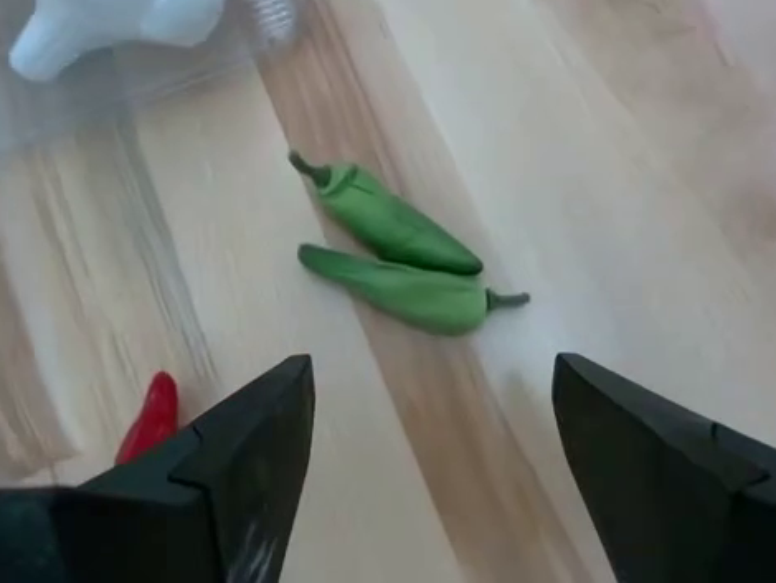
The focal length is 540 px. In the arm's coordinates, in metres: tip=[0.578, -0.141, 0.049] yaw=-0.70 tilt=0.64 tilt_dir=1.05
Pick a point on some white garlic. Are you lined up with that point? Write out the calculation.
White garlic: pixel (114, 22)
Where the gripper would land if it went straight down: (440, 394)
Error right in the image ~ -0.088 m
Error up in the image ~ 0.100 m
Image right, in the arm's axes = (cos(yaw), sin(yaw)) = (cos(-0.70), sin(-0.70)) = (0.765, -0.644)
Image up, in the arm's axes = (-sin(yaw), cos(yaw)) = (0.644, 0.765)
Move = error right * image right + error up * image up = -0.088 * (0.765, -0.644) + 0.100 * (0.644, 0.765) = (-0.003, 0.133) m
Target = tip + move = (0.578, -0.141) + (-0.003, 0.133) = (0.575, -0.008) m
Distance to move = sqrt((-0.003)**2 + 0.133**2) = 0.133 m
Lined up (within 0.02 m)? 0.133 >= 0.02, so no
